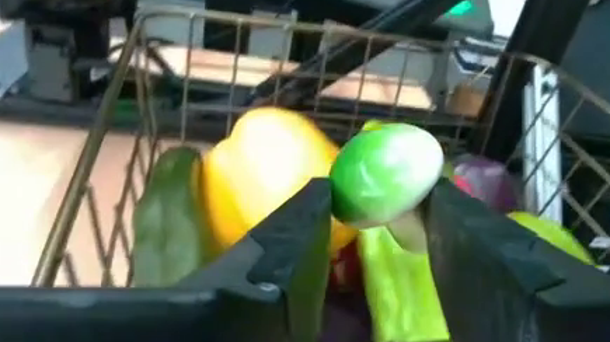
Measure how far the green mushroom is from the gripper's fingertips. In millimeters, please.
about 10mm

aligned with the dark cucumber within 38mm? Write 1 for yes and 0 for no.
0

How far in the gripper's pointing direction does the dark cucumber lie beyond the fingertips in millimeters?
about 52mm

